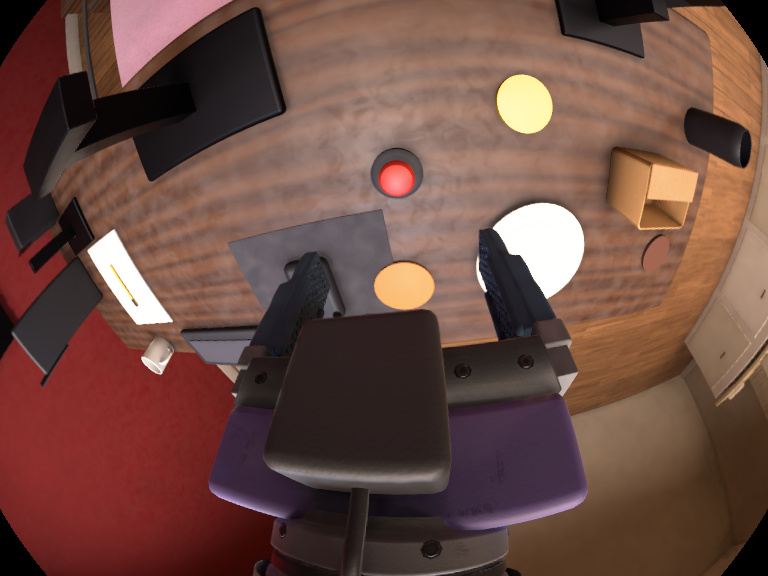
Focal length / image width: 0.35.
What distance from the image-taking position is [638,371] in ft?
6.479

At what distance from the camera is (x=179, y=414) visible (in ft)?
4.676

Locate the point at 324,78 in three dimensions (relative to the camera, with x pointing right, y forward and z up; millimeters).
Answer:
(-73, 253, 258)

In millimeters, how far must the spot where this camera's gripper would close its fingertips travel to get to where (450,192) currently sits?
233

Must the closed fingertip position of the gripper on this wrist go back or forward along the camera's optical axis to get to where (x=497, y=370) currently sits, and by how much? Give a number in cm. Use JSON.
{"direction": "back", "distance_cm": 9.4}

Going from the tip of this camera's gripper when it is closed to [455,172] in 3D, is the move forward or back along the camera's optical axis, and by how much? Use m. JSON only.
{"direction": "forward", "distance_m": 0.167}

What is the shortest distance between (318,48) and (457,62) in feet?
0.555

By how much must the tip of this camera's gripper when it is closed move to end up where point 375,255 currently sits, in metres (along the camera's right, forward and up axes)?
(-0.022, 0.256, 0.033)

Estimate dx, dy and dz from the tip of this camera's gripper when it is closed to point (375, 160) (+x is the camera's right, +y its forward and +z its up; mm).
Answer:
(-20, 152, 143)

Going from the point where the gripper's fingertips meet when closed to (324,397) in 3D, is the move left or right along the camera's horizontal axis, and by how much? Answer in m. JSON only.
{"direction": "left", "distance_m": 0.019}

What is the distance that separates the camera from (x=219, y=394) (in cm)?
191.1

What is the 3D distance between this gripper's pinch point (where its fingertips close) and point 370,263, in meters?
0.269

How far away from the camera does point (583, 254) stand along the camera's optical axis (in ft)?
1.251

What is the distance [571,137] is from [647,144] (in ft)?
0.563

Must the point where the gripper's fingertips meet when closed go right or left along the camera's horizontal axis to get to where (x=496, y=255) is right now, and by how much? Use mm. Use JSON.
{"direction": "right", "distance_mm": 44}

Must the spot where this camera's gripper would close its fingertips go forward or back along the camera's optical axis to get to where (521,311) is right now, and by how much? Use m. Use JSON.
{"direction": "back", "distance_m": 0.068}

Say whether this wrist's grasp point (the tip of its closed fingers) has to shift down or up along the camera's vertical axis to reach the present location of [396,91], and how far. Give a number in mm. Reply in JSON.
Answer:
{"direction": "up", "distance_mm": 220}

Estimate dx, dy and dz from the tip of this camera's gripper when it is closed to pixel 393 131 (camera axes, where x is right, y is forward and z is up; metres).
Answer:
(0.003, 0.139, 0.179)

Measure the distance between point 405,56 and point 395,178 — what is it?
0.522ft

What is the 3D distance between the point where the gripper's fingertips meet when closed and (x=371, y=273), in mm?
280
